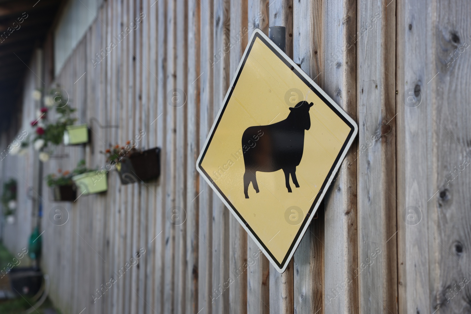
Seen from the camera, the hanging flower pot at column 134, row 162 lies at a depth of 2.89 m.
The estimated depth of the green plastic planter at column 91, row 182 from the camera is 3.77 m.
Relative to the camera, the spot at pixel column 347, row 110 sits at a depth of 1.72 m.
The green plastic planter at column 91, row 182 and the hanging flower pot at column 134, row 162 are 1.01 m apart.
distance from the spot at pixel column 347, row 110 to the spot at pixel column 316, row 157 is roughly 0.18 m
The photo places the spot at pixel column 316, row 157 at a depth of 1.76 m.
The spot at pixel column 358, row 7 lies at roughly 1.71 m from the camera.
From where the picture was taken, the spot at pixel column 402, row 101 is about 1.60 m away.
